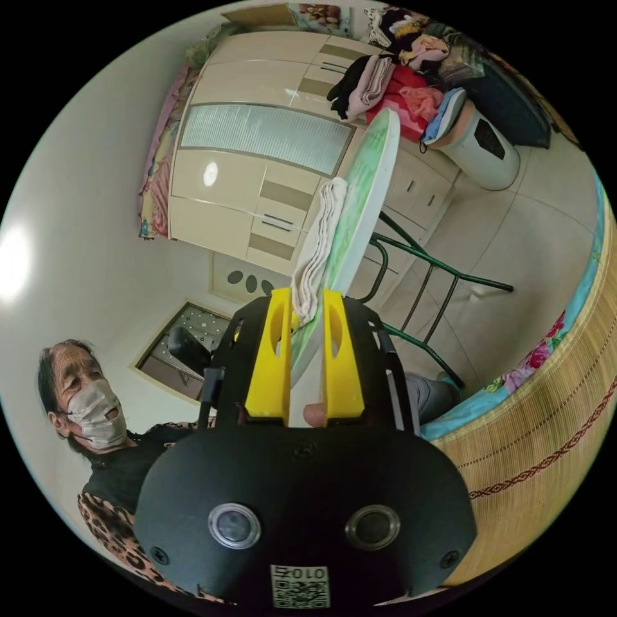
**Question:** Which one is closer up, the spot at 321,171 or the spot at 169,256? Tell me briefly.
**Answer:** It looks like the spot at 321,171 is nearer.

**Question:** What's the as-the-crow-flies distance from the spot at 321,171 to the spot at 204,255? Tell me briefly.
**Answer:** About 7.2 ft apart.

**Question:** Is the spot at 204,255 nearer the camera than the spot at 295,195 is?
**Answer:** No.

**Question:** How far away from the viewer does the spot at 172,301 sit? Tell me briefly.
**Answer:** The camera is 9.0 ft from the spot at 172,301.

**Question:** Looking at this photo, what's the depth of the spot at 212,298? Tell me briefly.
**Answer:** It's roughly 9.9 ft from the lens.

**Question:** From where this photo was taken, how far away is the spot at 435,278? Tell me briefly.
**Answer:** 3.8 ft.

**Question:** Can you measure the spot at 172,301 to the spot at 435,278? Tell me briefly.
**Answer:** Roughly 12.5 ft.

